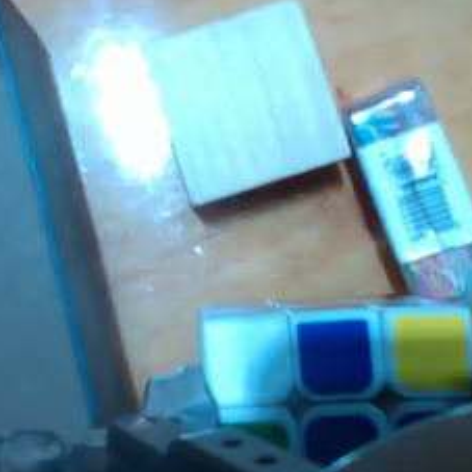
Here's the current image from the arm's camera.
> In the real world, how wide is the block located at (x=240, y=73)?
About 4.7 centimetres.
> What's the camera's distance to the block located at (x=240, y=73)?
About 27.1 centimetres.
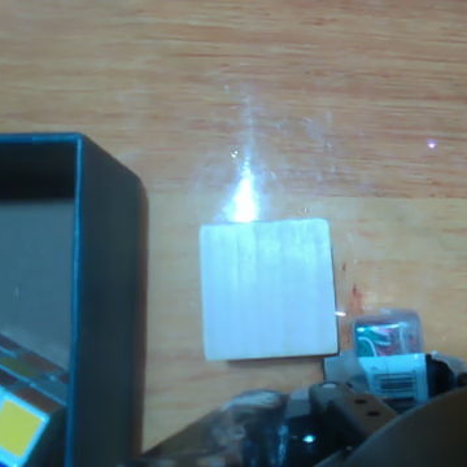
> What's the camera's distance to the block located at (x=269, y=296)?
About 21.2 centimetres.
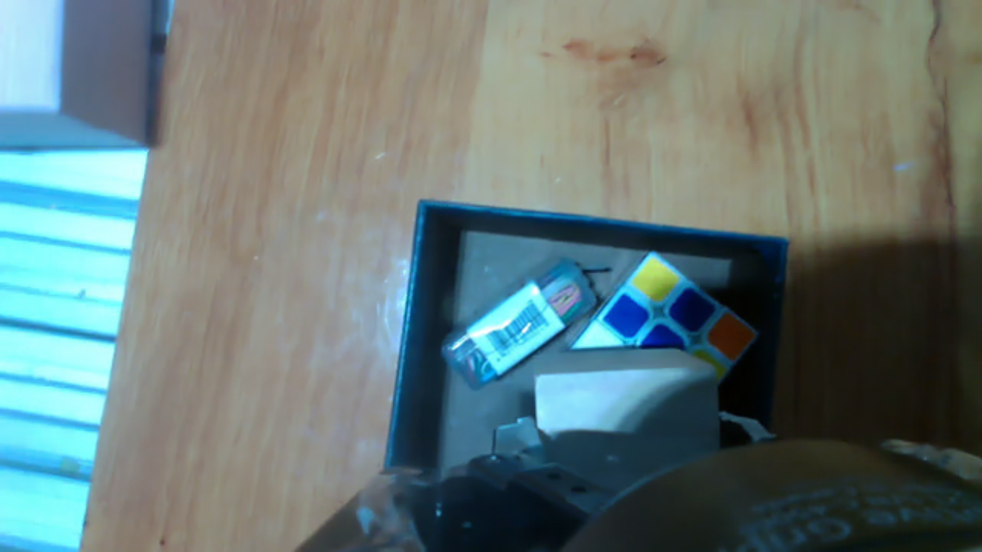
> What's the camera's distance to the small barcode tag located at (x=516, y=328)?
About 29.1 centimetres.
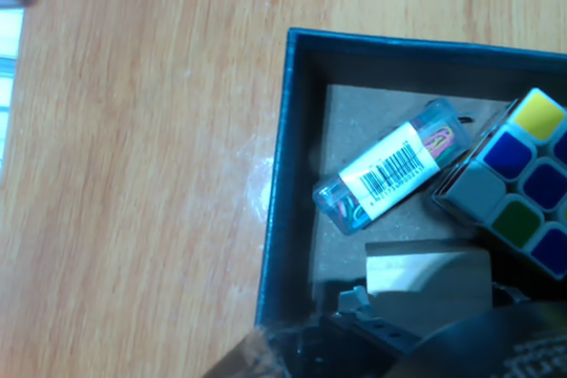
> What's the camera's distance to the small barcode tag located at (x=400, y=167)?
About 19.2 centimetres.
